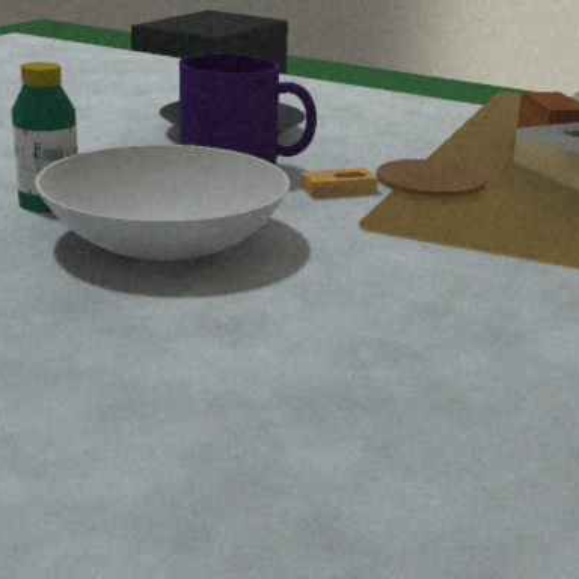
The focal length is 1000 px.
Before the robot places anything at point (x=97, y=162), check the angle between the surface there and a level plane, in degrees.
63 deg
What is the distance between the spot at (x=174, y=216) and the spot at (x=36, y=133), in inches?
4.8 inches
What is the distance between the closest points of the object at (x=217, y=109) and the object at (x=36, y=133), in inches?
4.3 inches
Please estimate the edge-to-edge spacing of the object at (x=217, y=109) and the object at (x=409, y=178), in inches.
2.7 inches
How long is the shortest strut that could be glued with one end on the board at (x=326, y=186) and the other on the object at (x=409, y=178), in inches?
0.6 inches
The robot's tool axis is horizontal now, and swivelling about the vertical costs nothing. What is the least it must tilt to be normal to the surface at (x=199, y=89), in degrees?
0 deg
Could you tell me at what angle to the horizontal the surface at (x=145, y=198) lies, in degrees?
37 deg
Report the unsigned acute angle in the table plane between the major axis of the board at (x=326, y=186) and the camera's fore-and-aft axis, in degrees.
70 deg
